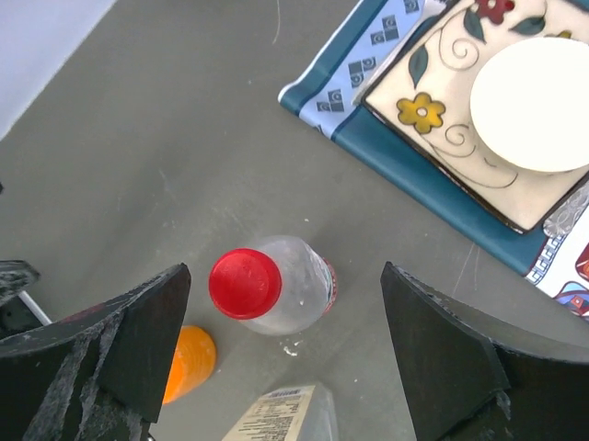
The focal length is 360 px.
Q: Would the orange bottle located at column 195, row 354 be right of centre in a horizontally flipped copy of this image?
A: Yes.
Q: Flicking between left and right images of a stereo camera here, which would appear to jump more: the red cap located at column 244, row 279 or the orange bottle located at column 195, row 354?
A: The red cap.
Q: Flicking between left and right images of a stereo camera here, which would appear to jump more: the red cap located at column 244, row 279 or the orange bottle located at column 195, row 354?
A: The red cap.
